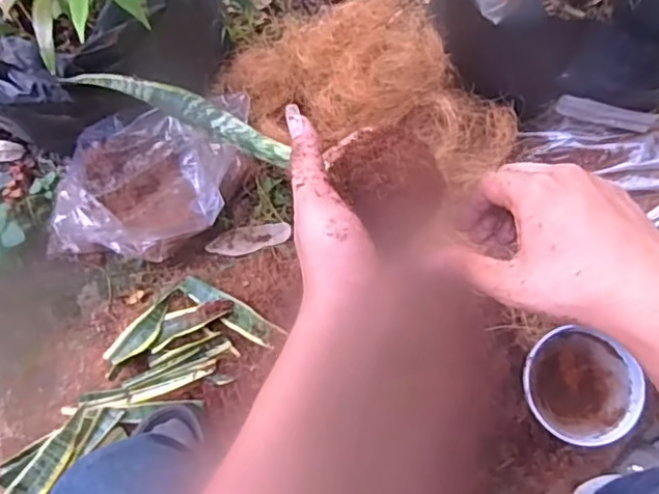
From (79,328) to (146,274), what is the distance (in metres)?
0.116

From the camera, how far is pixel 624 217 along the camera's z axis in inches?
12.98

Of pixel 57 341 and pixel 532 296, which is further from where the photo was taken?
pixel 57 341

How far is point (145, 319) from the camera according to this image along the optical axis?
2.749 ft

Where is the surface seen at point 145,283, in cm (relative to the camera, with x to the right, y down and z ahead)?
(-25.9, 5.2, 86.2)

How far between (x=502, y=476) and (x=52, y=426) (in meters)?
0.597

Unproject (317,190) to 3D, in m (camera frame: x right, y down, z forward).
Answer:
(-0.007, -0.032, 0.340)

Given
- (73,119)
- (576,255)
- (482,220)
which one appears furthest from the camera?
(73,119)

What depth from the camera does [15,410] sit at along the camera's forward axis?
0.825 meters

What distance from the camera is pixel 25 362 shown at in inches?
33.04

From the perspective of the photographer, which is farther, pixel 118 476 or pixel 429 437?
pixel 429 437

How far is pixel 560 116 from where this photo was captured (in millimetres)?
708

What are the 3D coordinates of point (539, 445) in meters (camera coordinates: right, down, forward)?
(0.274, 0.259, 0.795)

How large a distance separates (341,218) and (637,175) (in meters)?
0.542

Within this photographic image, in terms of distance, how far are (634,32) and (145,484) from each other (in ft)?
2.087

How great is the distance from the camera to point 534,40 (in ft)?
2.156

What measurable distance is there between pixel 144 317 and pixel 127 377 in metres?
0.083

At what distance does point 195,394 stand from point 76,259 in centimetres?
25.7

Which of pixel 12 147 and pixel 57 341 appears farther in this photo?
pixel 12 147

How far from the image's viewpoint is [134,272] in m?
0.863

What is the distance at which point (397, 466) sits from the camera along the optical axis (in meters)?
0.777

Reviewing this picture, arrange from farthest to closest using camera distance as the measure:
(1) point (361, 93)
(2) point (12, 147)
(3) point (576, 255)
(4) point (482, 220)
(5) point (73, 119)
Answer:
(2) point (12, 147) > (5) point (73, 119) > (1) point (361, 93) > (4) point (482, 220) > (3) point (576, 255)

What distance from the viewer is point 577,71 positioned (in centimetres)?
66.3
